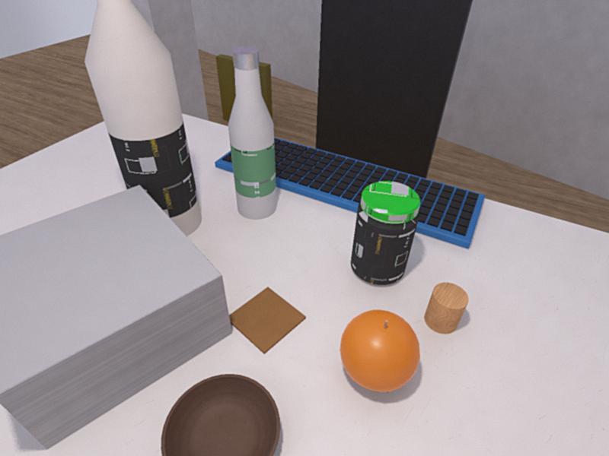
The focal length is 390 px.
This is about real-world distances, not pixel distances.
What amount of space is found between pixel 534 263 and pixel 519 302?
84 mm

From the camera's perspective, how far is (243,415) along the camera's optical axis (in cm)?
36.2

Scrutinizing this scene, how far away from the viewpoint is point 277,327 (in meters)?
0.437

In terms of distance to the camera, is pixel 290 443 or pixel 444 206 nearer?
pixel 290 443

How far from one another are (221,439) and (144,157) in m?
0.314

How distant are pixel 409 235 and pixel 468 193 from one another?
0.237 metres

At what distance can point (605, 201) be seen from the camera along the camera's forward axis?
7.451 feet

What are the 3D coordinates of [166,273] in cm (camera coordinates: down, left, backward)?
(4.3, 13.1, -37.2)

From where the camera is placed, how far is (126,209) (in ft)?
1.462

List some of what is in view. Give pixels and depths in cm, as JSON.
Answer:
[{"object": "jar", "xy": [384, 232], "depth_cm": 43.0}, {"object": "keyboard", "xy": [350, 178], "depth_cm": 64.6}, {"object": "bottle", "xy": [252, 140], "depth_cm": 50.2}, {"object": "box", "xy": [100, 311], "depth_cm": 33.7}]

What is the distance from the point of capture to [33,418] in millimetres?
312

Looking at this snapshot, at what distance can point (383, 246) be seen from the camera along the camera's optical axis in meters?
0.443

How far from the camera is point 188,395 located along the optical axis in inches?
14.11

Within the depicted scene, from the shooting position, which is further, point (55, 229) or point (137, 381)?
point (55, 229)

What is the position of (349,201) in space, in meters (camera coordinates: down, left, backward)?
(-0.040, -0.068, -0.601)

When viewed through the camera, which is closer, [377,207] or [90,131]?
[377,207]

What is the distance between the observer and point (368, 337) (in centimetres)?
35.5

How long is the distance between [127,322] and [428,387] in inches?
11.40
